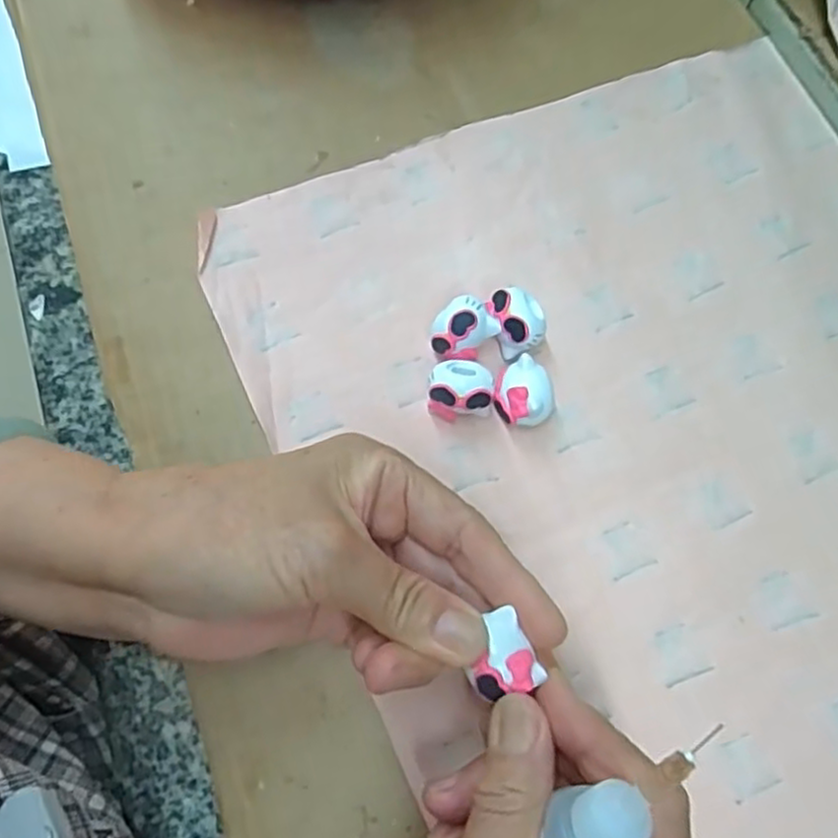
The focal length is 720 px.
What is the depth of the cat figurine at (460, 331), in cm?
28.5
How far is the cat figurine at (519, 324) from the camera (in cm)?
29.0
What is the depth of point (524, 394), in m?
0.272
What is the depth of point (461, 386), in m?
0.271
